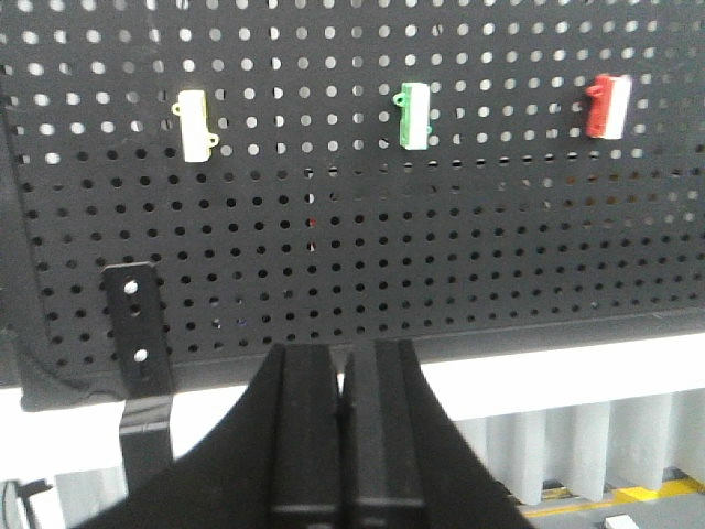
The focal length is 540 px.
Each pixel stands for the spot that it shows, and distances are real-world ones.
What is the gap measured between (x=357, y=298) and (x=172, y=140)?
0.15 metres

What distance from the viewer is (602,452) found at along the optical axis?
132.1 centimetres

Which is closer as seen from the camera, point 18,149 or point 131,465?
point 18,149

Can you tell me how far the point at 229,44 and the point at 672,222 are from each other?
322mm

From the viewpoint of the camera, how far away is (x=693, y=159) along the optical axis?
1.231ft

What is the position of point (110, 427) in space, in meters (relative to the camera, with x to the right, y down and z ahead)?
(-0.145, 0.118, 0.347)

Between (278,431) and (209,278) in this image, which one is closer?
(278,431)

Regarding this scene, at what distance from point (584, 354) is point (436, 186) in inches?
6.93

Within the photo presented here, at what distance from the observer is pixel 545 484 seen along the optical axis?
4.574 feet

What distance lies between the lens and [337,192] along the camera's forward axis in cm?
34.1

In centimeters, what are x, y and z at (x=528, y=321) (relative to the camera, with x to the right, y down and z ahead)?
(13.5, 5.7, 39.2)

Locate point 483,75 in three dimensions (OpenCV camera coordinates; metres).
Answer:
(0.088, -0.102, 0.335)

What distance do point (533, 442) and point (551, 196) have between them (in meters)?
1.10

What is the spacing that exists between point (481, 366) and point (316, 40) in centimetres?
24.7

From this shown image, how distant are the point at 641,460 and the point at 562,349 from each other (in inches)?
48.84

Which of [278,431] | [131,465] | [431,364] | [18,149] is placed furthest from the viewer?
[431,364]

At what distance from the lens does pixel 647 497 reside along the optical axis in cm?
137.7

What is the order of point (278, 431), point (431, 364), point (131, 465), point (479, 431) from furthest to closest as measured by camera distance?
point (479, 431) > point (431, 364) > point (131, 465) > point (278, 431)

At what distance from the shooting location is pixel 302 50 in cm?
31.5

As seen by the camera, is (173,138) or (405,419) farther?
(173,138)

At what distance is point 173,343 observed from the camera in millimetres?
354

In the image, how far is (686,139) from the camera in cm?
37.0

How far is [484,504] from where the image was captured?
6.7cm
